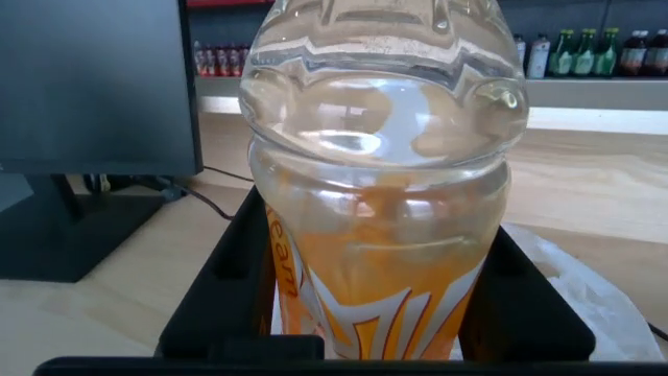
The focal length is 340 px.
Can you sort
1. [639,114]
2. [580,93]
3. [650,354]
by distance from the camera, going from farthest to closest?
[580,93], [639,114], [650,354]

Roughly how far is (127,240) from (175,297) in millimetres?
155

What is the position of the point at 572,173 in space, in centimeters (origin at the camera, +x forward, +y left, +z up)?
(41.0, -28.7, 1.8)

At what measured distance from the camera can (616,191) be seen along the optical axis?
15.93 inches

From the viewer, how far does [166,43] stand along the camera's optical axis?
35.5cm

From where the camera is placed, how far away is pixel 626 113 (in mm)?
288

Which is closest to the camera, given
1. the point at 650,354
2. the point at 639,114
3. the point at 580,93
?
the point at 650,354

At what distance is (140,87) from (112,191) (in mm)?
293

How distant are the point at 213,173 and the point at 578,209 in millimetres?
524

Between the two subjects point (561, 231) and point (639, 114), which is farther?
point (561, 231)

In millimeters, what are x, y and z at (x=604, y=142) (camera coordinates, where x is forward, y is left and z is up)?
(384, -305, 52)

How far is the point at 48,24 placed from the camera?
368 mm

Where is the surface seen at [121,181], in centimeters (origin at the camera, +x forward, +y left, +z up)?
(58.8, 36.3, 1.3)

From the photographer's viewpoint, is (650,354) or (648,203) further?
(648,203)

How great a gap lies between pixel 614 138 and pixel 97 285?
60.5 centimetres

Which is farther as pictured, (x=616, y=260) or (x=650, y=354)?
(x=616, y=260)

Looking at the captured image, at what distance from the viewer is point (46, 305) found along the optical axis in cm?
36.8

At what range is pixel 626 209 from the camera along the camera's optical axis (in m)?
0.410

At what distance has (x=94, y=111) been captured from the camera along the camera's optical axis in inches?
15.32

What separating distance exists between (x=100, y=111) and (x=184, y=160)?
0.364 feet

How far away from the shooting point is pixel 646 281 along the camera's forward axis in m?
0.358

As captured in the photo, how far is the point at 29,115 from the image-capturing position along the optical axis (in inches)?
15.83

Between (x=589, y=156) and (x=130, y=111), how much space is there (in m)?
0.524
